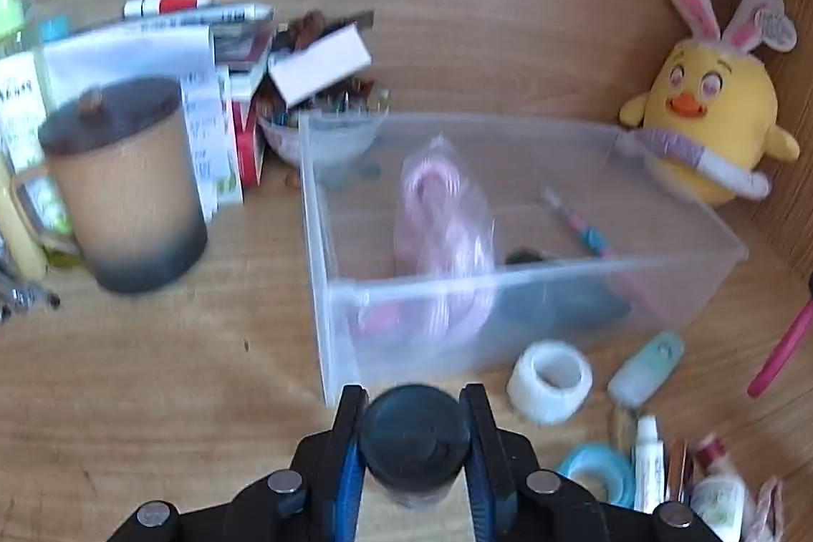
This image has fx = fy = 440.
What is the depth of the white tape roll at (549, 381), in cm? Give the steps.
Actual size ≈ 4.4 cm
Opposite edges: (530, 421), (569, 344)
Size in pixels = sqrt((569 - 530)^2 + (421 - 344)^2) = 86 px
Depth = focal length * actual size / size in pixels = 440 * 4.4 / 86 = 22.5 cm
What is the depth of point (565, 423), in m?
0.213
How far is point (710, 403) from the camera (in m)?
0.226
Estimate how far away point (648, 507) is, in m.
0.161
